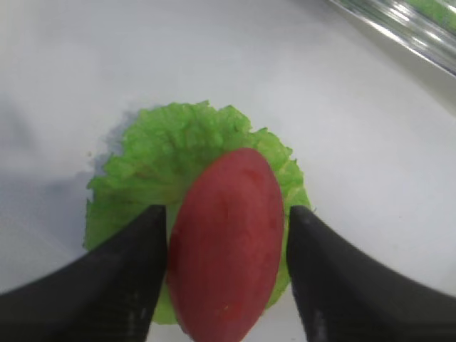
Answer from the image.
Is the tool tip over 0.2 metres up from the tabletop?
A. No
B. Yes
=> A. No
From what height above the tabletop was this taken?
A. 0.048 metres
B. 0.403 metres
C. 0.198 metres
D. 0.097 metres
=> C. 0.198 metres
